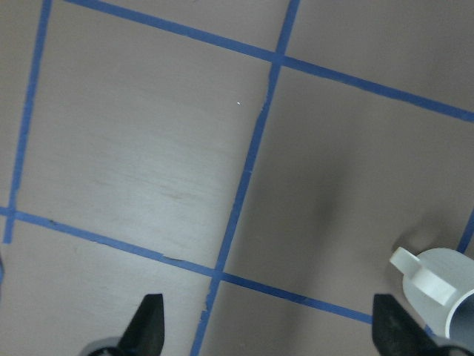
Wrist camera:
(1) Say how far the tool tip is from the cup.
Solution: 229 millimeters.
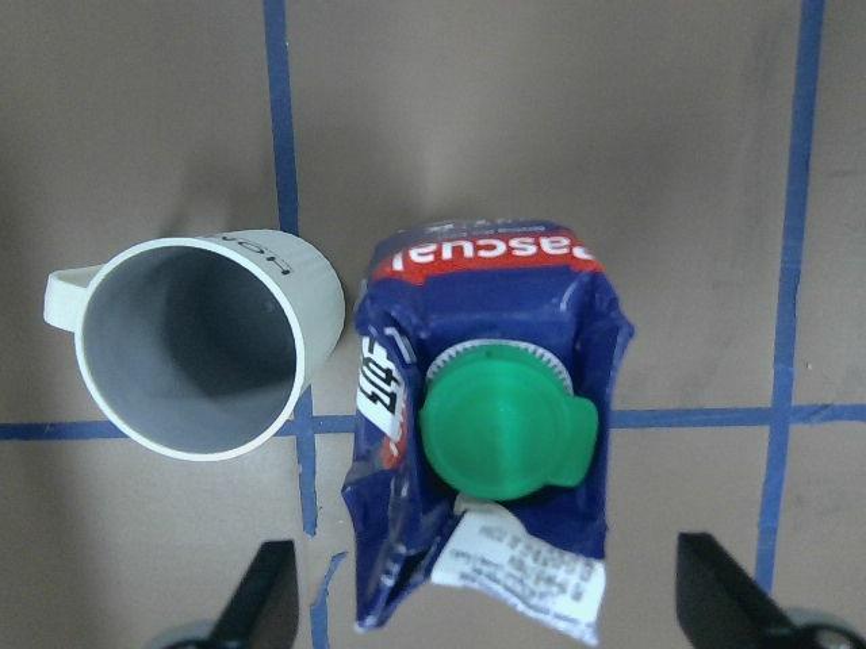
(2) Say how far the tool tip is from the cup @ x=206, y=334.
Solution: 205 millimeters.
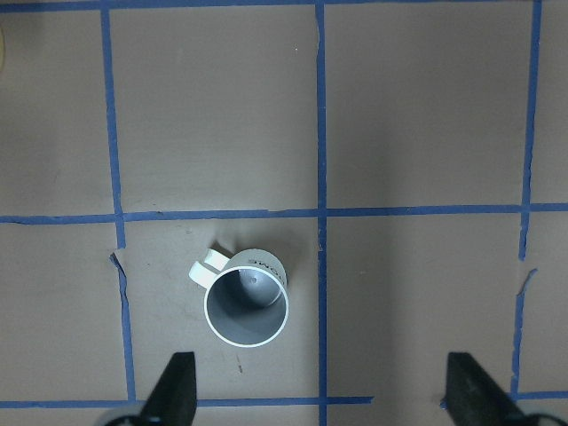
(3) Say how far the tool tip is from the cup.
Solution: 346 millimeters.
